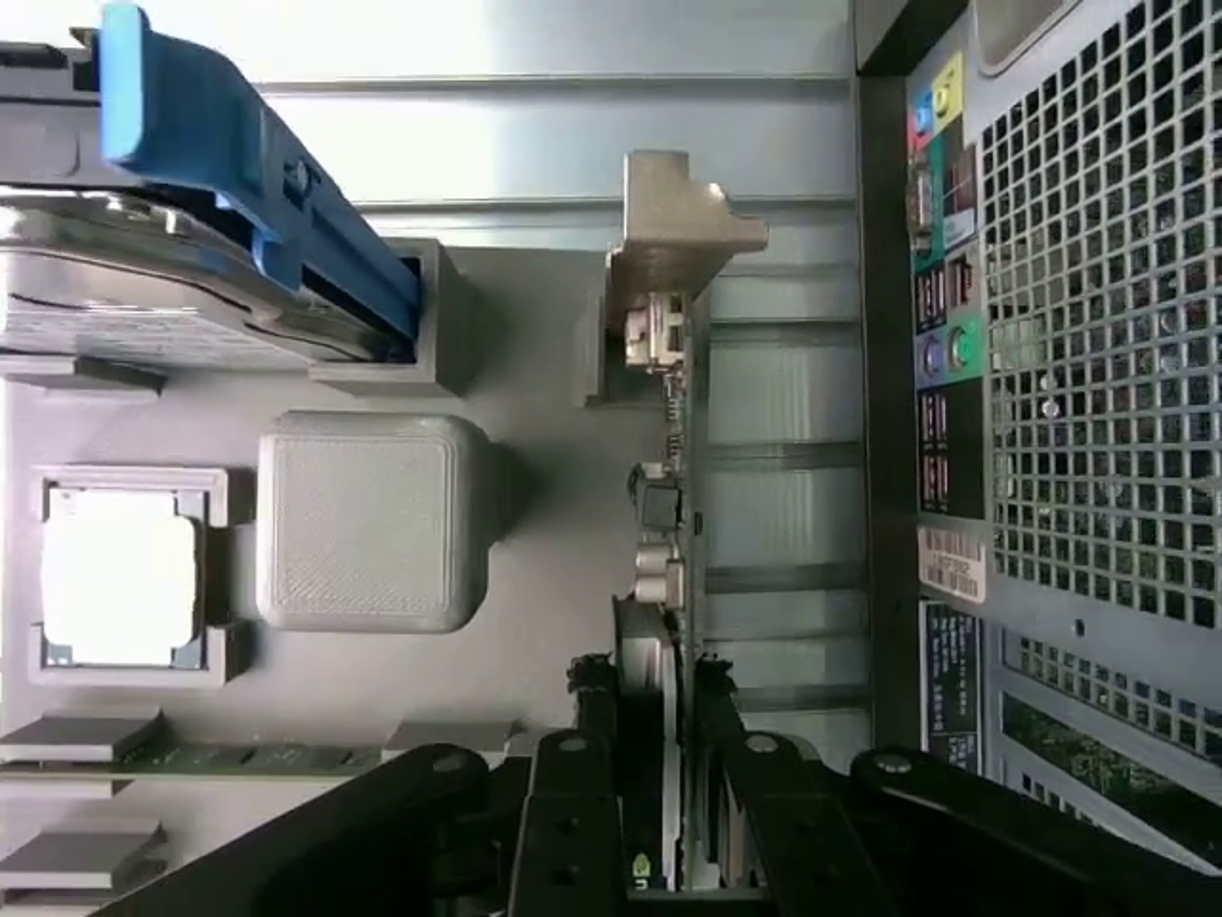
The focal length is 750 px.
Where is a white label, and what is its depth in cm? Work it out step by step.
Location: (951, 554)
Edge pixels: (951, 532), (951, 593)
Size in pixels = 593 - 532 = 61 px
True size ≈ 1.7 cm
Depth = focal length × true size / size in pixels = 750 × 1.7 / 61 = 20.9 cm
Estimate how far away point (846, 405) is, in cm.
24.4
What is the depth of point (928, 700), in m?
0.231
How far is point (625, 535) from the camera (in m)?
0.238
